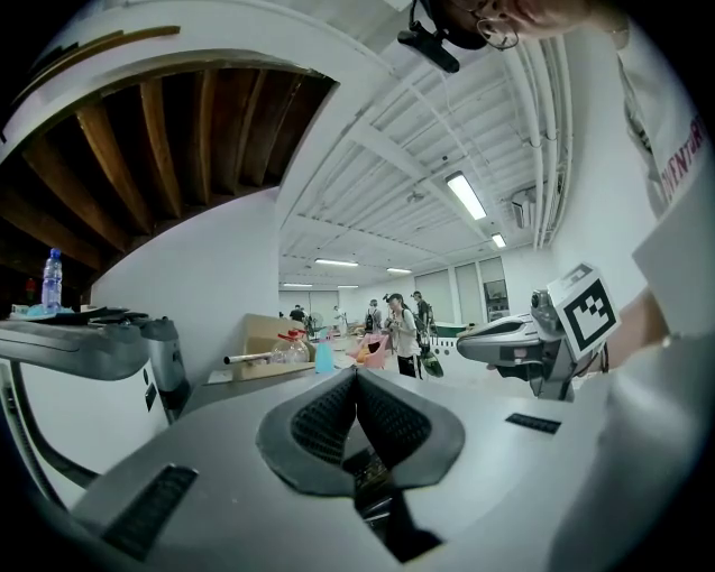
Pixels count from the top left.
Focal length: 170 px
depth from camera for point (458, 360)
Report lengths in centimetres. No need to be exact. 275 cm.
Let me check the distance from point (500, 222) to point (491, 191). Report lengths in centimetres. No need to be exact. 137 cm.
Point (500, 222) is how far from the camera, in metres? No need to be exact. 2.97 m.
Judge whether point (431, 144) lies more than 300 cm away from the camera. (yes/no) No.
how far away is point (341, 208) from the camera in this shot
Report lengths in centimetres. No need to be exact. 251 cm.
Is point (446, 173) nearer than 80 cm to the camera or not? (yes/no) No.
